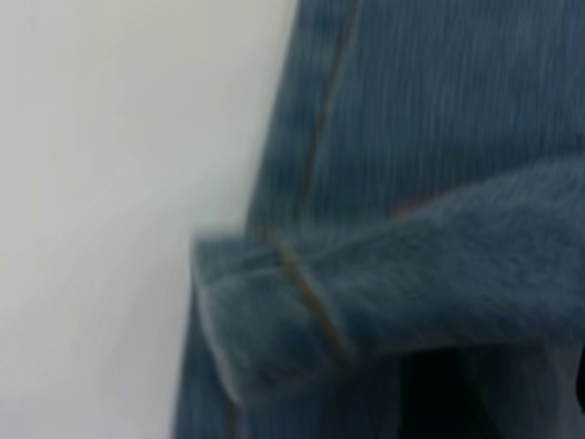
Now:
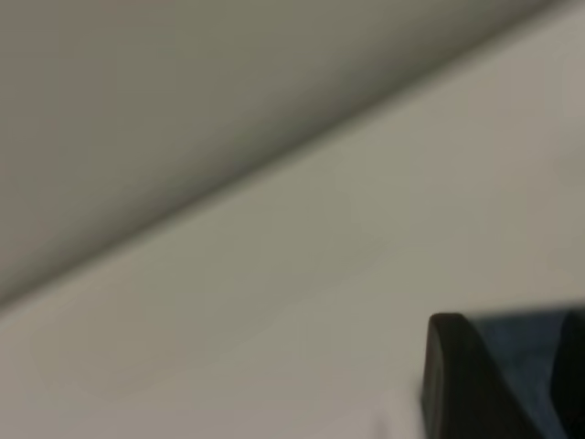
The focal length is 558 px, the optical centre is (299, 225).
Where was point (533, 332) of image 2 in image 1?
on the gripper
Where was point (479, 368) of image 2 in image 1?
on the gripper
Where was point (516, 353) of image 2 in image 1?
on the gripper
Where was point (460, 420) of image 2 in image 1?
on the gripper
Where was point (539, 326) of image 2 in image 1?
on the gripper
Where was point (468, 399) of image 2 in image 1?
on the gripper
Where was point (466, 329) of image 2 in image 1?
on the gripper
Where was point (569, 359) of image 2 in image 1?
on the gripper
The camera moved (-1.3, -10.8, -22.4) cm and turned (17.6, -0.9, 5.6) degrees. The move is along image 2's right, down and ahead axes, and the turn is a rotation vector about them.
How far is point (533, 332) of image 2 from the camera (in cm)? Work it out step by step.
Same point in image 1: it moves with the camera, so can't triangulate
Depth by eye ≈ 11.6 cm
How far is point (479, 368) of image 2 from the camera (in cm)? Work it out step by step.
Same point in image 1: it moves with the camera, so can't triangulate
Depth by eye ≈ 10.1 cm
